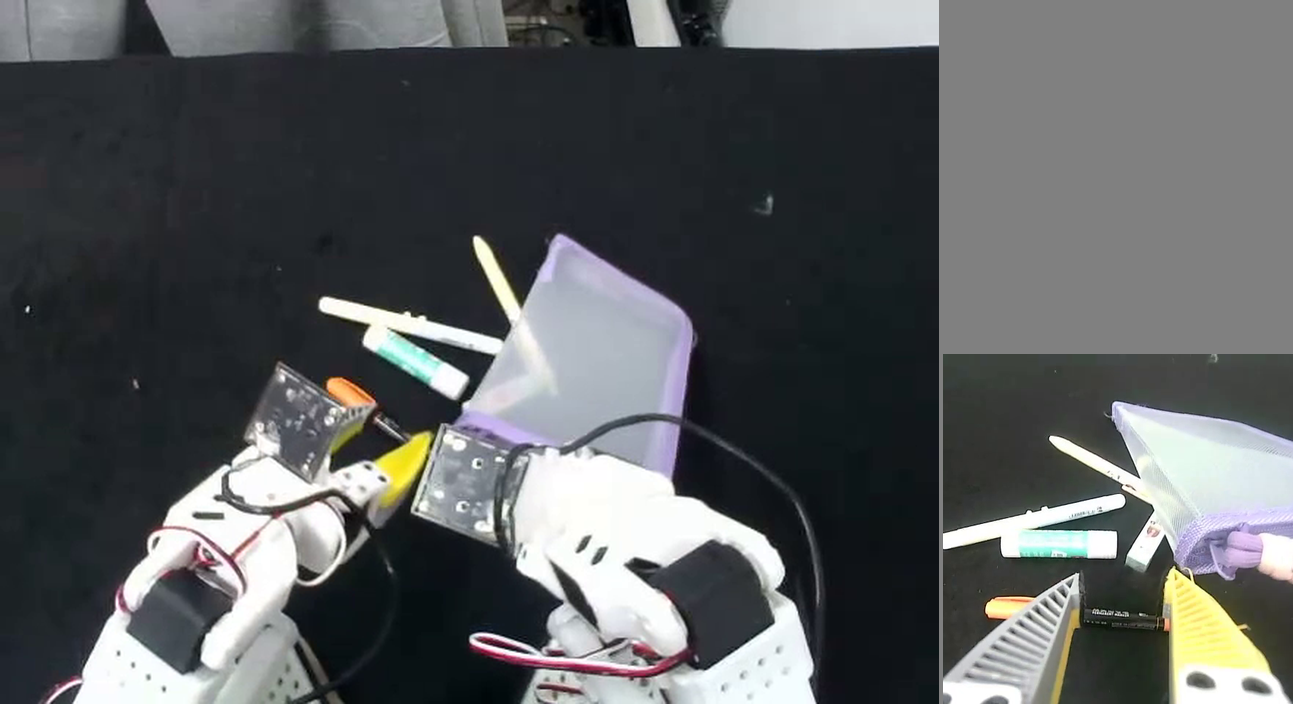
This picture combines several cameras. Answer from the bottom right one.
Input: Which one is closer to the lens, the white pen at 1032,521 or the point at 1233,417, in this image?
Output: white pen at 1032,521
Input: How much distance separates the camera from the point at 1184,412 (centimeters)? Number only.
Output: 37.0
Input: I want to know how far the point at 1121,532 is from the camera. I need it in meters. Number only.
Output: 0.275
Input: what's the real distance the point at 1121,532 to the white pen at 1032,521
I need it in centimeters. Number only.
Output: 7.2
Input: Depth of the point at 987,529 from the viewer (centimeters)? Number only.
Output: 25.9
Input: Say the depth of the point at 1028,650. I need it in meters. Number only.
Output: 0.088
